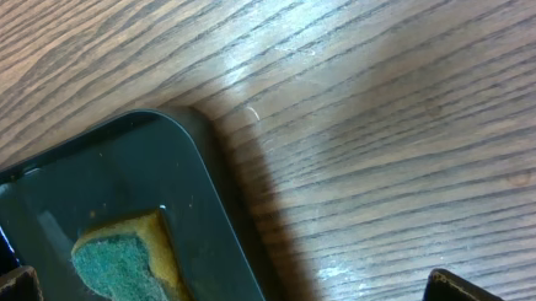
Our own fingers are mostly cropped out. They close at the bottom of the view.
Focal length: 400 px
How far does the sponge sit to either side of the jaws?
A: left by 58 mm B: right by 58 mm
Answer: A: left by 58 mm
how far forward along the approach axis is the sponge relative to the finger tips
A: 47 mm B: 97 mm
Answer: B: 97 mm
